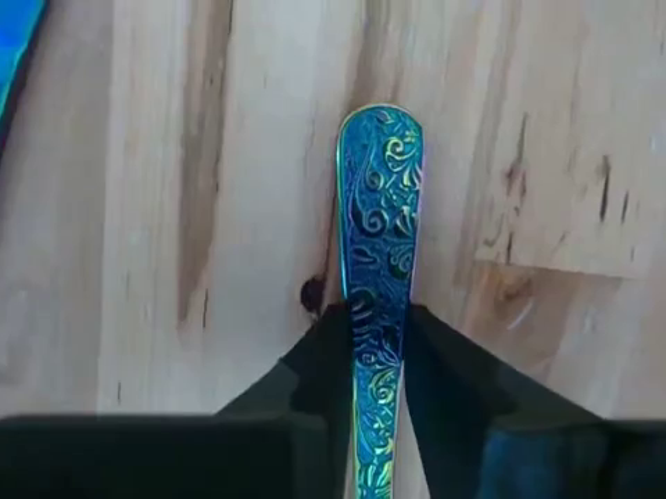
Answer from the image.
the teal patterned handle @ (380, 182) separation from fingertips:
3.5 cm
